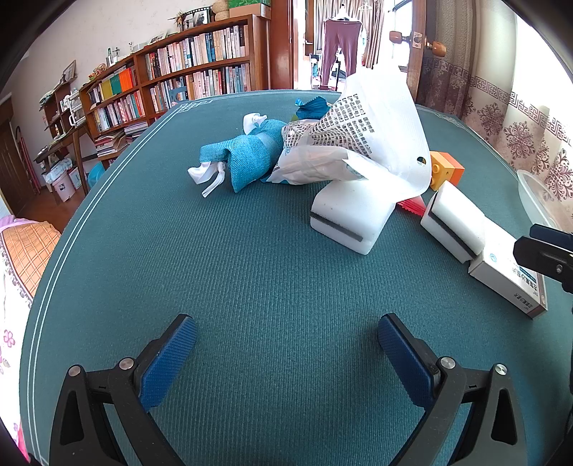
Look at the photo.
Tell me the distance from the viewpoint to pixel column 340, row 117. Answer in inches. Looks like 3.9 in.
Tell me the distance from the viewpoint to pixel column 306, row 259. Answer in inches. Looks like 5.4 in.
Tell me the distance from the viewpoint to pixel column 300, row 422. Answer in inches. Looks like 3.2 in.
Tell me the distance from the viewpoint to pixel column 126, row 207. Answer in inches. Looks like 7.0 in.
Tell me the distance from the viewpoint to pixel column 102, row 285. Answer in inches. Looks like 4.9 in.
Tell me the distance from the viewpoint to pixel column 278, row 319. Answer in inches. Looks like 4.5 in.
